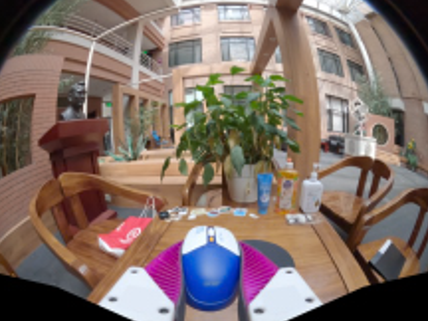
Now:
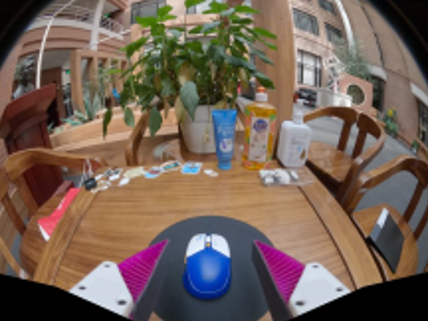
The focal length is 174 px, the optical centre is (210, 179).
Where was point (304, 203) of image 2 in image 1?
[313, 234]
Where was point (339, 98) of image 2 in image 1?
[365, 142]
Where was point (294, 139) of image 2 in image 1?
[310, 193]
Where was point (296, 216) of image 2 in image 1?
[306, 242]
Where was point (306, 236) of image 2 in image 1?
[311, 252]
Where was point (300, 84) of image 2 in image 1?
[329, 131]
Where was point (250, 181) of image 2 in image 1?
[279, 221]
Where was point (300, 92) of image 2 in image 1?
[329, 140]
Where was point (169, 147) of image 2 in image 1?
[213, 194]
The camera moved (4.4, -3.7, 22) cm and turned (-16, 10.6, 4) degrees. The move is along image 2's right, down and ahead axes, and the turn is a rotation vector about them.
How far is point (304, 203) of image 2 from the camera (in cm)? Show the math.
In image 1: (313, 234)
Lens distortion: too large to triangulate
Depth ≈ 34.1 cm
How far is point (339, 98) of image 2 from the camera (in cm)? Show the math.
In image 1: (365, 142)
Lens distortion: too large to triangulate
Depth ≈ 379.6 cm
